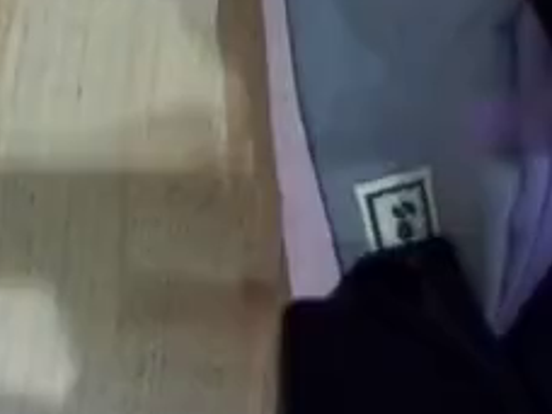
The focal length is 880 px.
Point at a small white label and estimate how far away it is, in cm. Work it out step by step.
Position in the image: (393, 209)
Edges: (365, 217), (431, 200)
Apparent span = sqrt((431 - 365)^2 + (217 - 200)^2) = 68 px
Actual span ≈ 1.5 cm
Distance from the camera = focal length * actual span / apparent span = 880 * 1.5 / 68 = 19.4 cm
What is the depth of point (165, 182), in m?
0.27
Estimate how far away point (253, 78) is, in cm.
27.8
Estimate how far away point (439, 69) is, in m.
0.19
